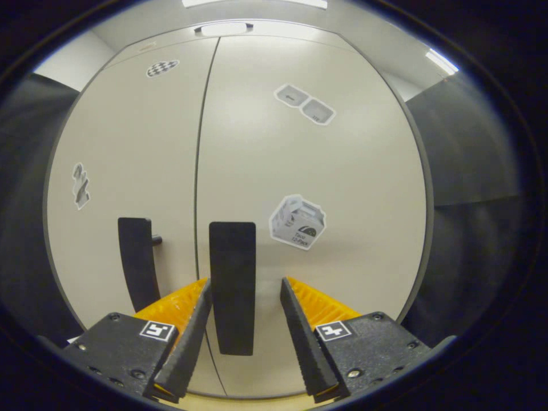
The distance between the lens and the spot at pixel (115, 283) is 0.125 meters.
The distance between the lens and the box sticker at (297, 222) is 0.152 meters.
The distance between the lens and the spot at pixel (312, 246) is 0.152 meters.
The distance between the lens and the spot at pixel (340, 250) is 0.155 meters.
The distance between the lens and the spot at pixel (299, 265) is 0.150 meters.
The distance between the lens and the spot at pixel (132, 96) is 0.137 meters.
